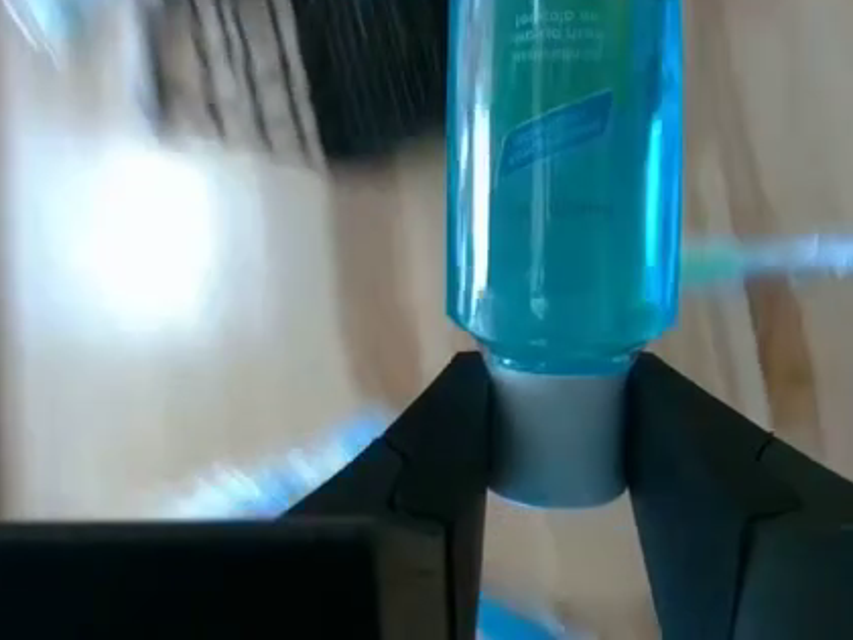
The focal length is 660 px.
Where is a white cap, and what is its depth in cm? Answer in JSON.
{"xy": [557, 413], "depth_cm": 9.2}
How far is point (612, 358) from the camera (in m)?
0.09
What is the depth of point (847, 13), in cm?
21.2
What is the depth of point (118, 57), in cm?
39.8
